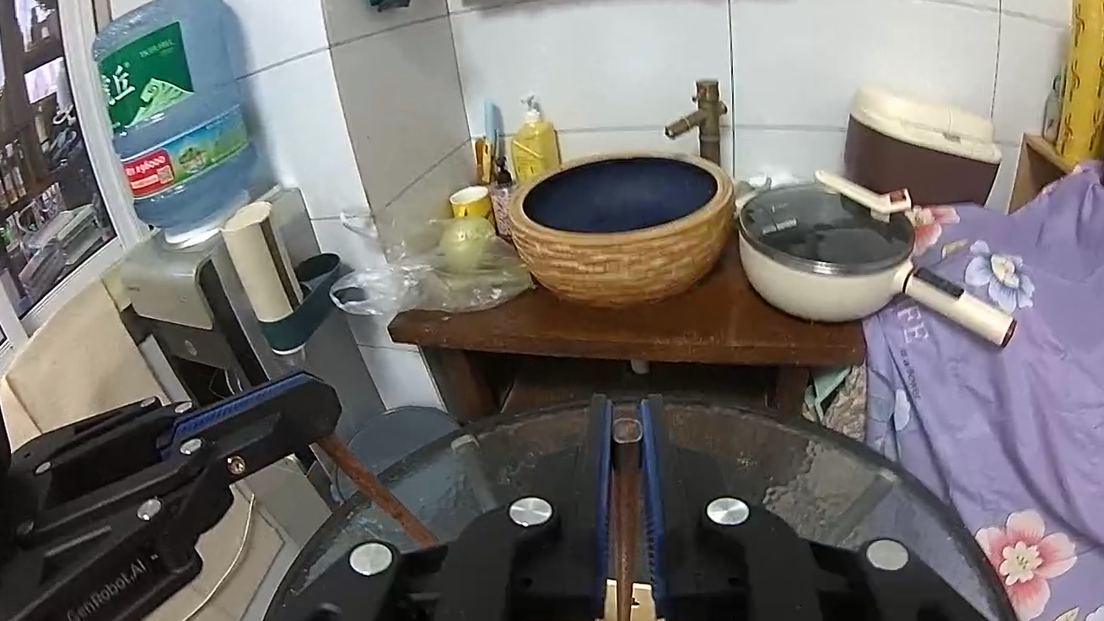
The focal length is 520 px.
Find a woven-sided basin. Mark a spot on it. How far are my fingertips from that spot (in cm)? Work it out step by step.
Where the fingertips would meet: pixel (626, 418), depth ≈ 12.9 cm
Woven-sided basin: pixel (654, 239), depth ≈ 73.9 cm
Ahead = object depth - fingertip depth = 73.9 - 12.9 = 61.0 cm
Right of the fingertips ≈ 4.5 cm
Down from the fingertips ≈ -8.9 cm
Straight-line distance = √(ahead² + right² + down²) = √(61.0² + 4.5² + (-8.9)²) = 61.8 cm
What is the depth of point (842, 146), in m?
1.02
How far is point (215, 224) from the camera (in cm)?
67.1
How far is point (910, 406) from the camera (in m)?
0.67
